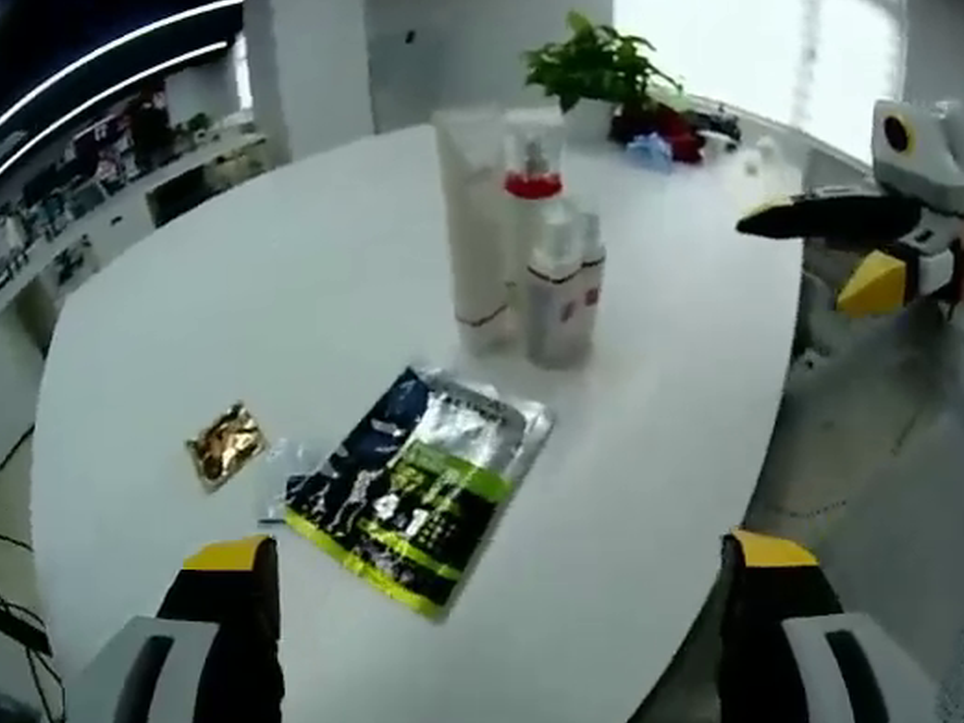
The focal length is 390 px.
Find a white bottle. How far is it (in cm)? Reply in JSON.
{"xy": [554, 269], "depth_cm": 23.8}
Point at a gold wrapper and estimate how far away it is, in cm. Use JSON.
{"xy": [221, 450], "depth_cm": 24.8}
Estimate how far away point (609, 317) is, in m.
0.347
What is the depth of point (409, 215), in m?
0.524
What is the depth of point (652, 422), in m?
0.262
